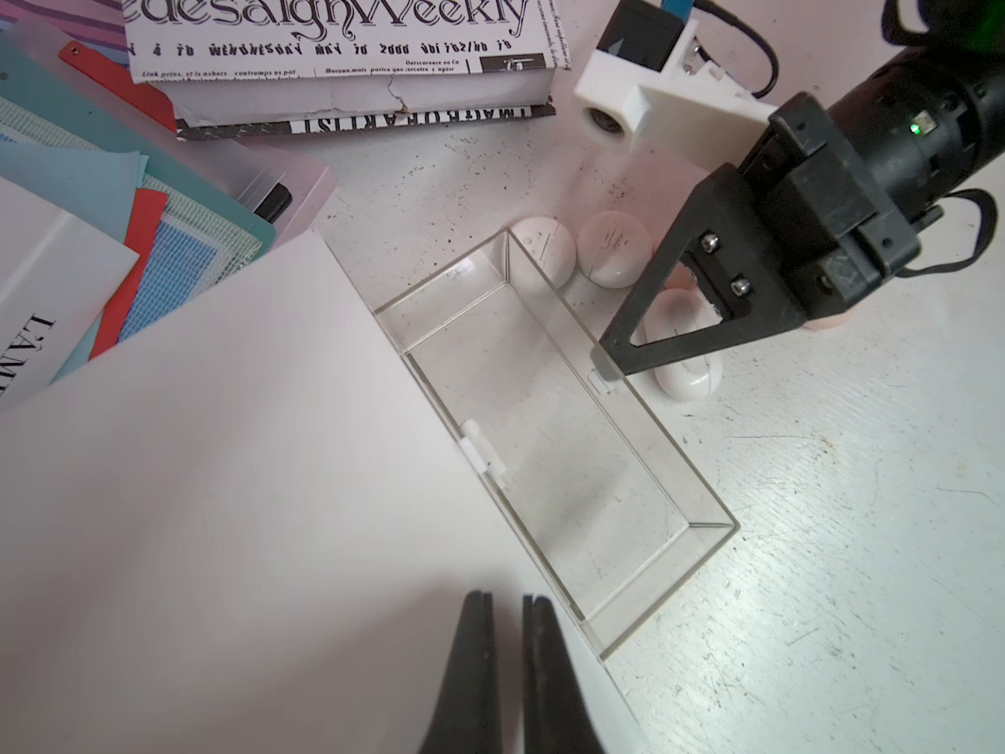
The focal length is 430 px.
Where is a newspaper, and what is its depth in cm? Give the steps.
Location: (190, 38)
Opposite edges: (128, 40), (564, 40)
Size in the image = 564 - 128 = 436 px
Actual size ≈ 24.9 cm
Distance from the camera = focal length * actual size / size in the image = 430 * 24.9 / 436 = 24.6 cm
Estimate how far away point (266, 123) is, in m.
0.276
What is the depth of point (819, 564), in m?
0.242
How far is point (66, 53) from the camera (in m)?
0.282
